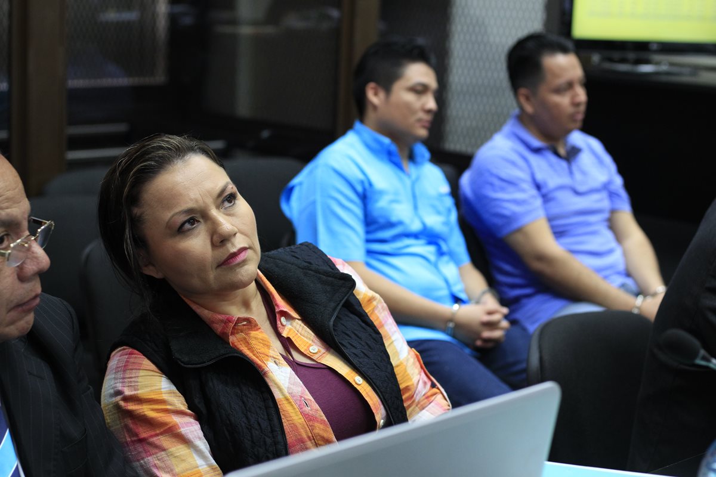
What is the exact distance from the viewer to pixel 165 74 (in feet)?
10.2

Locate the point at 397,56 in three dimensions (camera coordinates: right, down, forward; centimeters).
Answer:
(12, -56, 254)

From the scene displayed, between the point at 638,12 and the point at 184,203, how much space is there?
259 cm

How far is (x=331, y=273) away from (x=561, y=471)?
0.56 meters

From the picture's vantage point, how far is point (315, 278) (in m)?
1.51

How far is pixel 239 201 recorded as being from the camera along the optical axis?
141cm

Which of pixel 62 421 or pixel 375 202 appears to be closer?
pixel 62 421

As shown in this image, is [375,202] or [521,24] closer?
[375,202]

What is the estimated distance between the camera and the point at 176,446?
121 cm

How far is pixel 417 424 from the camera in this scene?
77 centimetres

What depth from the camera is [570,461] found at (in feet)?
5.45

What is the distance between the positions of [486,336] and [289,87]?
158 centimetres

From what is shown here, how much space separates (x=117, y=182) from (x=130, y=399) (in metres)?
0.36

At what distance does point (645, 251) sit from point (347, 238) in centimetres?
114

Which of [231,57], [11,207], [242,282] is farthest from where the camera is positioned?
[231,57]

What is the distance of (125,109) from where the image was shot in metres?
3.02

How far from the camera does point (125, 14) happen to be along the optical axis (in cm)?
290

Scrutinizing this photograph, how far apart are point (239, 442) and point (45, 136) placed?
5.98 ft

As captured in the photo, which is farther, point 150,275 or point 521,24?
point 521,24

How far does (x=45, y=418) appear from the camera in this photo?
1111 mm

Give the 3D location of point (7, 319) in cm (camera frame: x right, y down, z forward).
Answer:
(-46, 11, 107)

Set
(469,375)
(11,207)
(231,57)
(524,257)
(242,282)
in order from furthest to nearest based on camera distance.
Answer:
(231,57) → (524,257) → (469,375) → (242,282) → (11,207)

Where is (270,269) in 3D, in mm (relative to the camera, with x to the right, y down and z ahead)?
(-160, 56, 1504)
